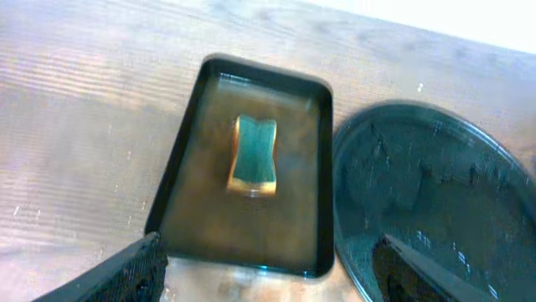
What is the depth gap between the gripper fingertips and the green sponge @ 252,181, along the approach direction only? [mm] 188 mm.
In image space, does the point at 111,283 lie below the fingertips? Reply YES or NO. YES.
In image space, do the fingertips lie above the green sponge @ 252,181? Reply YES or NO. NO.
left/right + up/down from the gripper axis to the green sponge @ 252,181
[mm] Left 20 mm; down 92 mm.
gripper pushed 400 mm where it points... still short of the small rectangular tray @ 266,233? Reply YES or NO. NO.
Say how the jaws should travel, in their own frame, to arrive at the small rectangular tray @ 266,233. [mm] Left 4 mm; down 146 mm; forward 164 mm.
